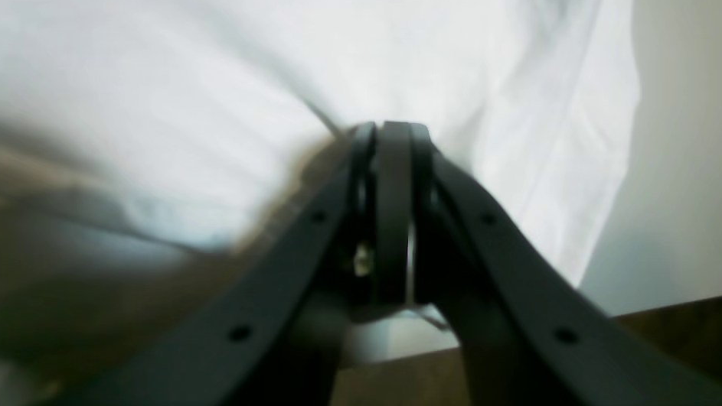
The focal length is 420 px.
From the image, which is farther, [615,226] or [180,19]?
[615,226]

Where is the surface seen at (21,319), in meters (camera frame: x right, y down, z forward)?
(-0.072, 0.025, 0.097)

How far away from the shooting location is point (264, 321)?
2.48 inches

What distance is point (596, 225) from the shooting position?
0.151m

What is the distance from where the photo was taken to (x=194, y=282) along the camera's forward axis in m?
0.108

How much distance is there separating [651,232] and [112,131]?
194mm

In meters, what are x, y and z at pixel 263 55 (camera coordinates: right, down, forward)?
(-0.023, -0.035, 0.102)

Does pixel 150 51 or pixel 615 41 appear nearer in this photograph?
pixel 150 51

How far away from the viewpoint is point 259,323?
63mm

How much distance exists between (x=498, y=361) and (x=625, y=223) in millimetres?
125

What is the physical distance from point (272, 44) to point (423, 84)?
44 mm

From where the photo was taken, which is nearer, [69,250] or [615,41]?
[69,250]

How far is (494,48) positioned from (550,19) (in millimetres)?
21

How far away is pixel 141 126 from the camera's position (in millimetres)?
96

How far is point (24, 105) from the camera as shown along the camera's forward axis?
3.48 inches

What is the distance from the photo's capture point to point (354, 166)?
97mm

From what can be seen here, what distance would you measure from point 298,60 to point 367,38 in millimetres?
20

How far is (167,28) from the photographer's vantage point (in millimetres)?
93

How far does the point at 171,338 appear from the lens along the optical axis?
2.40 inches

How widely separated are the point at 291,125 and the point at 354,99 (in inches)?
0.73

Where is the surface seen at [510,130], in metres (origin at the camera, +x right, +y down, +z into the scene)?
(0.045, -0.022, 0.121)
